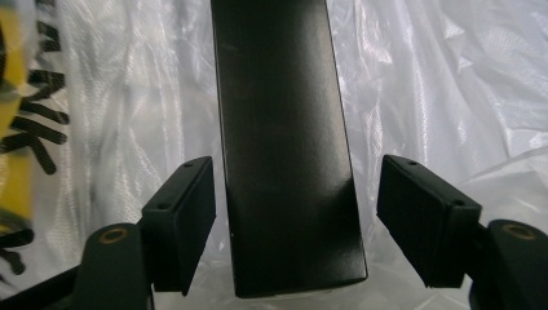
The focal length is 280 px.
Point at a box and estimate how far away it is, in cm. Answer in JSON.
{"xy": [284, 129], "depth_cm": 10.6}
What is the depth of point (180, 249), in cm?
6.8
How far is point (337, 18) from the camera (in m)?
0.171
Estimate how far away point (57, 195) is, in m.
0.123
